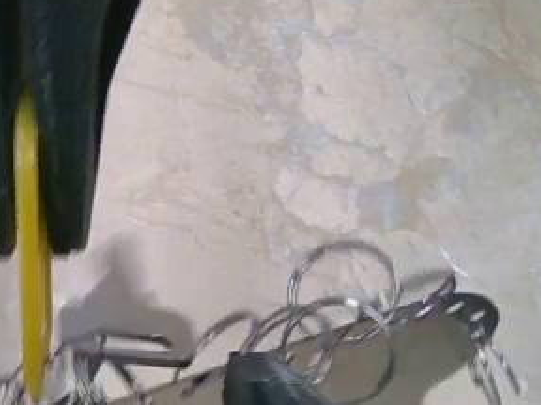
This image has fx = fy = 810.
3D distance between point (x=468, y=141) and point (x=305, y=278) (centimetres):
9.6
3D distance between point (x=425, y=44) and point (x=158, y=83) (centimetres):
13.0
3D distance between point (x=68, y=23) and point (x=136, y=291) (centimetres):
28.2
depth reading for point (x=401, y=171) (centimetres):
37.9
depth at point (x=425, y=44) (centimetres):
40.3
point (x=468, y=141) z distance from camera (centimetres):
38.1
point (x=68, y=23) camera distance (centimetres):
9.8
sensor-to-point (x=305, y=278) distance (centimetres):
36.4
